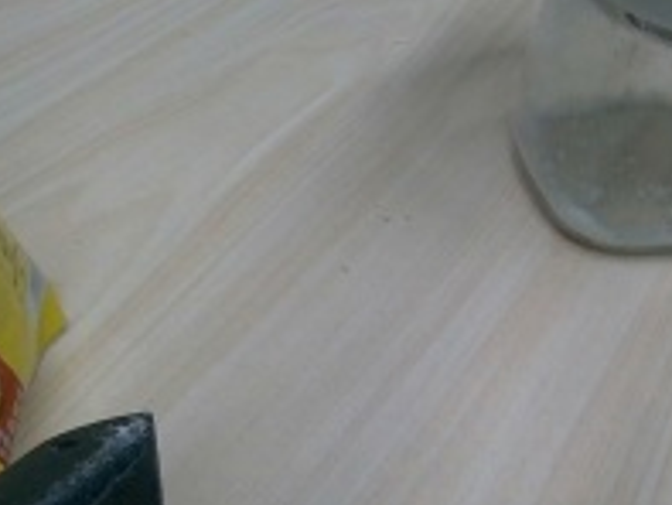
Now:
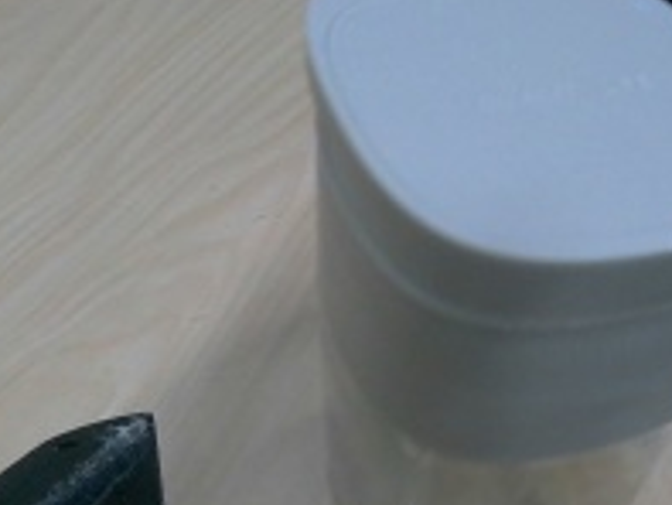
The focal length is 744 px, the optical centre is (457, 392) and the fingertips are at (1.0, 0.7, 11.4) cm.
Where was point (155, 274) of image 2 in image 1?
[362, 8]
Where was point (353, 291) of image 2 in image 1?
out of view
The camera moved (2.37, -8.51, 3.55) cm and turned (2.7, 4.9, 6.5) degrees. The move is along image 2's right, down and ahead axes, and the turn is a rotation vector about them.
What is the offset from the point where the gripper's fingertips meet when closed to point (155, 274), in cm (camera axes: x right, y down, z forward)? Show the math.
Match in image 1: (362, 8)
Lens distortion: small
Corrected for the turn = (362, 8) rotated by (-2.7, -4.9, -6.5) degrees = (259, 62)
Shift in y = 62 − 274 = -212 px
Pixels from centre = 62 − 392 = -330 px
Depth = (focal length × move down − pixels from centre × move ahead) ÷ shift = (744 × (-8.51) − (-330) × 3.55) ÷ (-212) = (-6331.44 − (-1171.5)) ÷ (-212) = -5159.94 ÷ (-212) = 24.3 cm
Right of the camera = (x − centre x) × depth ÷ focal length = (155 − 457) × 24.3 ÷ 744 = -9.9 cm
Down from the camera = (y − centre y) × depth ÷ focal length = (274 − 392) × 24.3 ÷ 744 = -3.9 cm
Offset = (right, down, depth) − fingertips = (-9.9, -3.9, 24.3) − (1.0, 0.7, 11.4) = (-10.9, -4.6, 12.9) cm
Between the fingers? no
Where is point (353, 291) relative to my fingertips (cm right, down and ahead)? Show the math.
Match in image 1: out of view, so can't triangulate
Depth ≈ 12.0 cm
Right of the camera = (x − centre x) × depth ÷ focal length = (353 − 457) × 12.0 ÷ 744 = -1.7 cm
Down from the camera = (y − centre y) × depth ÷ focal length = (291 − 392) × 12.0 ÷ 744 = -1.6 cm
Offset = (right, down, depth) − fingertips = (-1.7, -1.6, 12.0) − (1.0, 0.7, 11.4) = (-2.7, -2.3, 0.6) cm
Between the fingers? no
